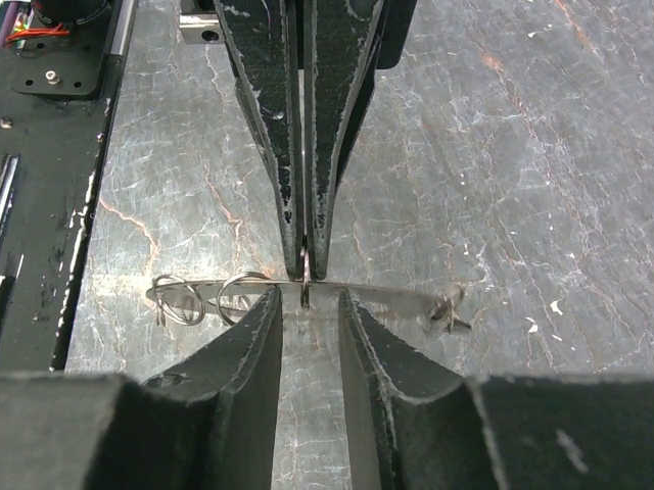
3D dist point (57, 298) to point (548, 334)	35.5 centimeters
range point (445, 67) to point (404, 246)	18.2 centimeters
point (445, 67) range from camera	40.5 centimeters
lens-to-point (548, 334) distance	32.4 centimeters
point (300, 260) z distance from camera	13.5 centimeters
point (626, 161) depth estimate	38.1 centimeters
